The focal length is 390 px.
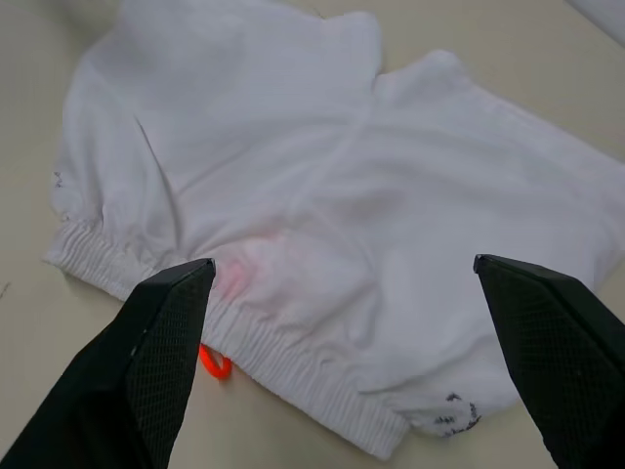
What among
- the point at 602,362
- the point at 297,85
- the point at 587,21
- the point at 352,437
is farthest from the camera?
the point at 587,21

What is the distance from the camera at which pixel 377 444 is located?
7.90 inches

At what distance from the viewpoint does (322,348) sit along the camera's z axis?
0.21m

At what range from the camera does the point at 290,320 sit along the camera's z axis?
21.7 centimetres

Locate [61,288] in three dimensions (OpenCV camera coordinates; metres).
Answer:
(-0.135, 0.030, 0.207)

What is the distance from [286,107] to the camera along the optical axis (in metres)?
0.30

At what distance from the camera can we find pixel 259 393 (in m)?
0.20

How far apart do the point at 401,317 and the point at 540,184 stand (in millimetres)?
201

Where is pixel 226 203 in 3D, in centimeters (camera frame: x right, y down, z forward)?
(-5.2, -1.9, 24.1)

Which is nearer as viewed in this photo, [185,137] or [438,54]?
[185,137]

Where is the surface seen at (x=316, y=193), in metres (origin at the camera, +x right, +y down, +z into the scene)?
(0.005, -0.027, 0.265)

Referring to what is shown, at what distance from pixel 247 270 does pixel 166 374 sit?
156 millimetres

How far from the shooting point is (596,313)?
0.07 meters

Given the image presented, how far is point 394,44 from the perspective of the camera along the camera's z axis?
38.0cm

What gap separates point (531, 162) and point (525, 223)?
76mm

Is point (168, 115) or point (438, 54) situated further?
point (438, 54)

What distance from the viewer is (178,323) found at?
0.250 feet

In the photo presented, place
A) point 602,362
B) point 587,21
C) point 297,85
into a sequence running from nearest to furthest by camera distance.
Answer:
point 602,362
point 297,85
point 587,21

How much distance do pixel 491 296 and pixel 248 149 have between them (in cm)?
20.7

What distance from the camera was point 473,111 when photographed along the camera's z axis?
14.15 inches

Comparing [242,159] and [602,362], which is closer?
[602,362]

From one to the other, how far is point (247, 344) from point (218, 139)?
0.14 m

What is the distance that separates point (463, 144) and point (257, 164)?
187mm
